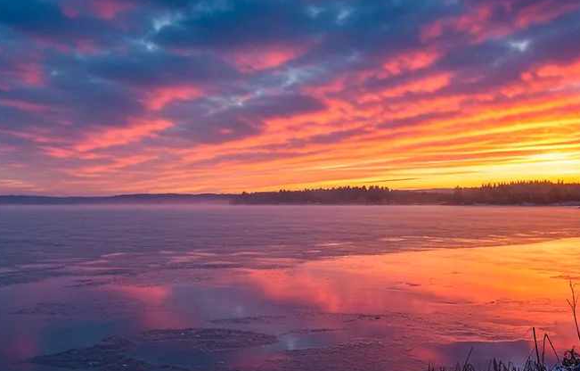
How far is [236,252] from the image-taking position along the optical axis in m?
37.5

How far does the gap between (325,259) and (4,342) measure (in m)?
19.4

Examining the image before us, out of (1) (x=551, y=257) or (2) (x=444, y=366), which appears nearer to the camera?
(2) (x=444, y=366)

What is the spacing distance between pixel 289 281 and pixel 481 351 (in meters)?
12.7

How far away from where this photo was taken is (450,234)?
173 feet

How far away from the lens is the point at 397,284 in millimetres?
23582

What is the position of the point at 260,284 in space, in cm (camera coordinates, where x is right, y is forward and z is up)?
(-110, 2459, -428)

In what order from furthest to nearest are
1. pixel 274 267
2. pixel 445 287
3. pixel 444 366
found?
pixel 274 267, pixel 445 287, pixel 444 366

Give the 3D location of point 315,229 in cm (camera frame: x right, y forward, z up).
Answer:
(328, 6098, -483)

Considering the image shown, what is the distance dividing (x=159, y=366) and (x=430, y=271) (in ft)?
57.0

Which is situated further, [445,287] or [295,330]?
[445,287]

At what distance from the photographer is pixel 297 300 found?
68.5 ft

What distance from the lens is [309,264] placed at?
30894 mm

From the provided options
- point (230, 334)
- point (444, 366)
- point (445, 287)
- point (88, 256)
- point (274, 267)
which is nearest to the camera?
point (444, 366)

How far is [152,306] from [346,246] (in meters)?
22.0

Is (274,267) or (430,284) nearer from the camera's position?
(430,284)

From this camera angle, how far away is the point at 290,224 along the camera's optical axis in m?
74.4

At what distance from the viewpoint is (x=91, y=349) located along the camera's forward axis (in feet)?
49.5

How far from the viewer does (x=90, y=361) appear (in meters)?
14.1

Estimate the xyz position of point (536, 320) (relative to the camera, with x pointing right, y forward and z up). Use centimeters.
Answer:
(783, 1657, -425)

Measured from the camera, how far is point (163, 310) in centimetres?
1969

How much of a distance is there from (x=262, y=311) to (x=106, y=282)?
942cm

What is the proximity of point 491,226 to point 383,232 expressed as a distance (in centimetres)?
1845
